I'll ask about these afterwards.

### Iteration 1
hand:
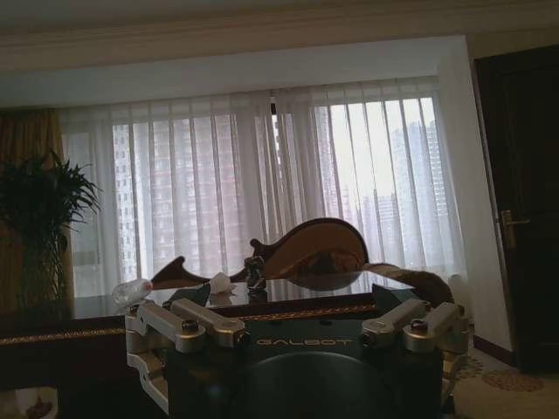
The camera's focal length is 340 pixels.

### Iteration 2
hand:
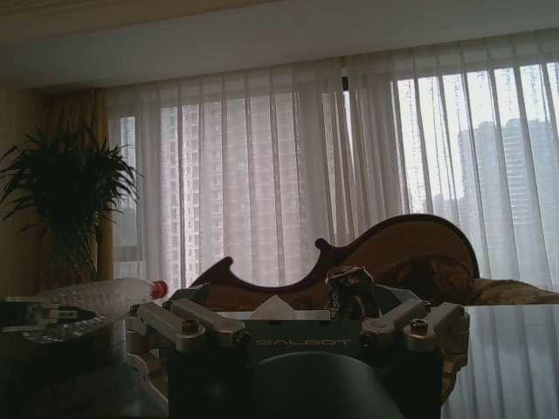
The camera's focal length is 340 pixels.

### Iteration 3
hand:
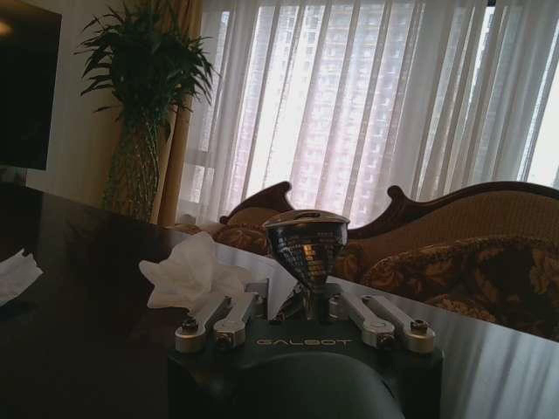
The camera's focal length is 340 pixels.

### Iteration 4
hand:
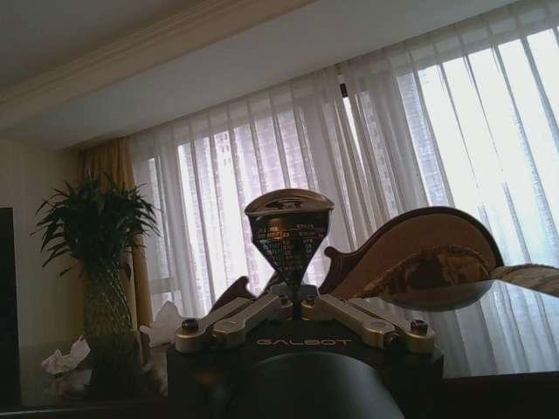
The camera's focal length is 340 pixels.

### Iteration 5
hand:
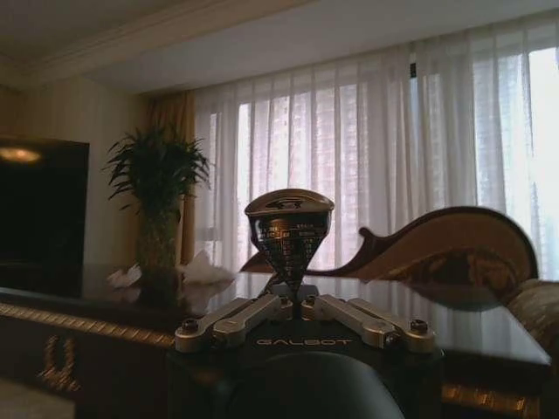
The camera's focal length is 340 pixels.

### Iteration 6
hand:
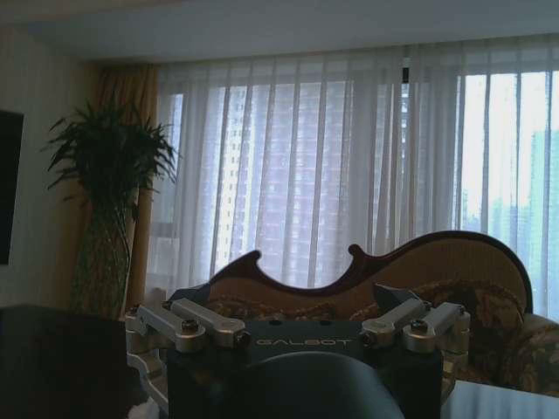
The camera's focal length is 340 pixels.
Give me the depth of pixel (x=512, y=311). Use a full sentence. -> In this image, the depth of pixel (x=512, y=311) is roughly 1.33m.
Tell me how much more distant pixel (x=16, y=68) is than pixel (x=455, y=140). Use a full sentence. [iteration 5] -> Along the optical axis, pixel (x=16, y=68) is offset behind pixel (x=455, y=140) by 0.64m.
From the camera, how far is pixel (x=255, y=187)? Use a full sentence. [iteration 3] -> Pixel (x=255, y=187) is at a depth of 2.50m.
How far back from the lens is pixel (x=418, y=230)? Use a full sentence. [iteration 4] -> The z-distance from the camera to pixel (x=418, y=230) is 1.71m.
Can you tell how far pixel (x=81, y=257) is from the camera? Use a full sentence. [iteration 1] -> Measured from the camera, pixel (x=81, y=257) is 3.10m away.
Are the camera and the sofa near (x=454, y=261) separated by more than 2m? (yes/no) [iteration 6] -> No
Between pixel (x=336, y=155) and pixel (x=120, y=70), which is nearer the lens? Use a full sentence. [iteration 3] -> Comparing pixel (x=120, y=70) with pixel (x=336, y=155), the nearer to the camera is pixel (x=120, y=70).
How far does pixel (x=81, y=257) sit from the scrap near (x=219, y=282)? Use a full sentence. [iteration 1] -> The distance from the scrap near (x=219, y=282) to pixel (x=81, y=257) is 2.64m.
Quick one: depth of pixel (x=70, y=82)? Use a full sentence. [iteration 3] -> The camera is separated from pixel (x=70, y=82) by 2.37m.
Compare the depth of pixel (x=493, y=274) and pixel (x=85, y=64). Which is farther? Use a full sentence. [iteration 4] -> Between pixel (x=85, y=64) and pixel (x=493, y=274), the one that lies farther from the camera is pixel (x=85, y=64).
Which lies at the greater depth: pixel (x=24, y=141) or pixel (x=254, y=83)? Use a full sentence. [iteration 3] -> Out of pixel (x=24, y=141) and pixel (x=254, y=83), the one further from the camera is pixel (x=254, y=83).
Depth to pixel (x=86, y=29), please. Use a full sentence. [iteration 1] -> Measured from the camera, pixel (x=86, y=29) is 2.26m away.
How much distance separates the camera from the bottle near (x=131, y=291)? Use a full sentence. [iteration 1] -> The depth of the bottle near (x=131, y=291) is 0.95m.
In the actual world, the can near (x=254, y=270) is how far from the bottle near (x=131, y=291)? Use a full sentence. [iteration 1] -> As the crow flies, the can near (x=254, y=270) to the bottle near (x=131, y=291) is 0.35m.
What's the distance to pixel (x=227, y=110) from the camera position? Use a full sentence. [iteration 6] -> The distance between the camera and pixel (x=227, y=110) comes out to 2.71m.
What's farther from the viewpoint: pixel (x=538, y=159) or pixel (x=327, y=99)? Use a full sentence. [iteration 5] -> Ranking pixel (x=538, y=159) and pixel (x=327, y=99) by depth, the farther comes out as pixel (x=327, y=99).
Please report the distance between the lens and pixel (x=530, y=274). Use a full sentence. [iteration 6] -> Pixel (x=530, y=274) sits 2.08m from the camera.
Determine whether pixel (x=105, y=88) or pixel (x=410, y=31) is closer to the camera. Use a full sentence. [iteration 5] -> In the depth comparison of pixel (x=105, y=88) and pixel (x=410, y=31), the closer one is pixel (x=410, y=31).
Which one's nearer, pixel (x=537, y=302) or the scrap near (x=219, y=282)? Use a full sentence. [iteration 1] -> Of pixel (x=537, y=302) and the scrap near (x=219, y=282), nearest the camera position is the scrap near (x=219, y=282).
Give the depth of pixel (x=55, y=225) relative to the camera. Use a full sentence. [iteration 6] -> Judging by eye, pixel (x=55, y=225) is 2.61m from the camera.
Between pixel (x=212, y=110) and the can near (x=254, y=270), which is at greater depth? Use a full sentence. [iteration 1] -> Of the pair pixel (x=212, y=110) and the can near (x=254, y=270), the one farther out is pixel (x=212, y=110).
